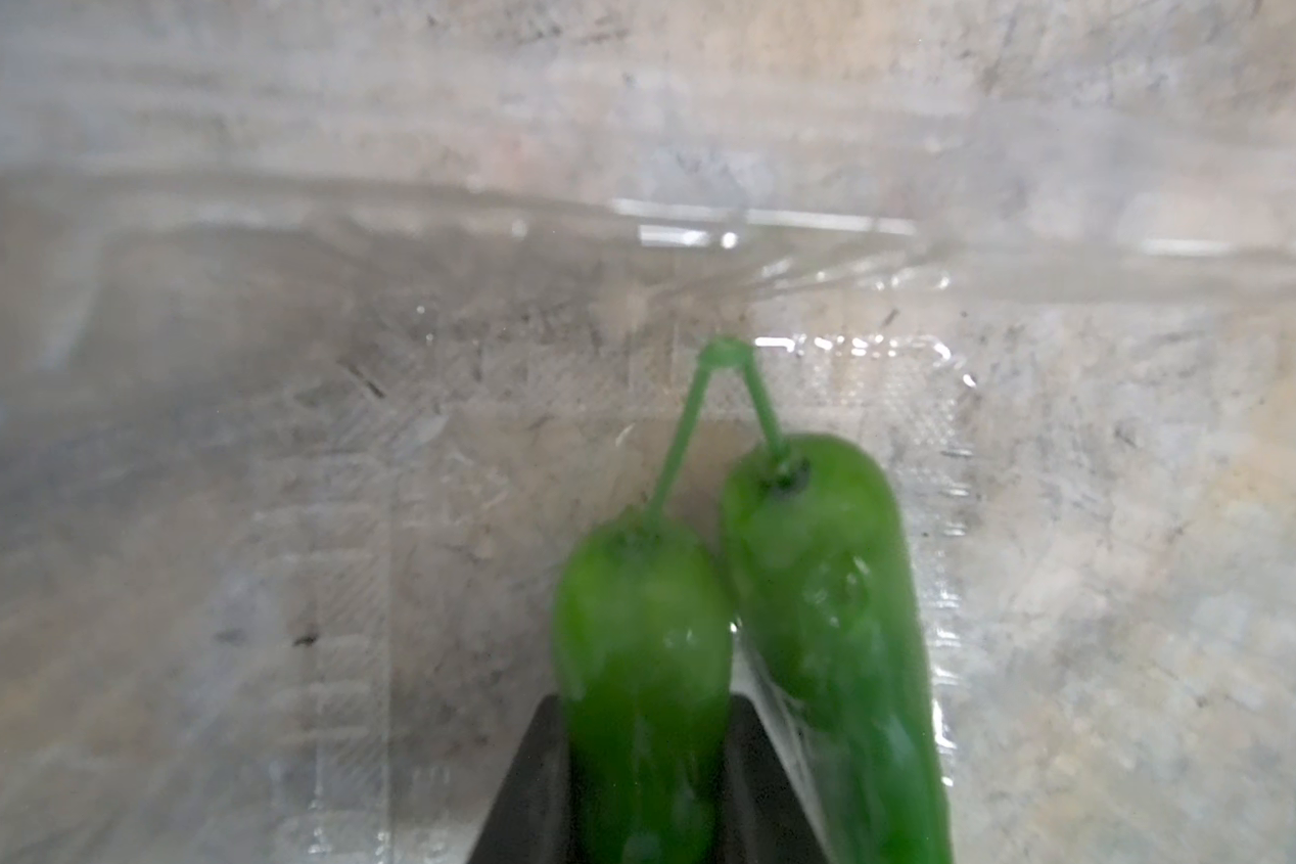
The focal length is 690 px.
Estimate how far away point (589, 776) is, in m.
0.079
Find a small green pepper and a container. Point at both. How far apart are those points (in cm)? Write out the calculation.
Small green pepper: at (813, 622), depth ≈ 8.4 cm
Container: at (185, 374), depth ≈ 8.6 cm
Difference in the image plane ≈ 8.3 cm
Depth difference = 8.6 - 8.4 = 0.2 cm
Distance = √(difference in the image plane² + depth difference²) = √(8.3² + 0.2²) = 8.3 cm
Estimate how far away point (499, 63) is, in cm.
8.9
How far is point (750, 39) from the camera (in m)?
0.094
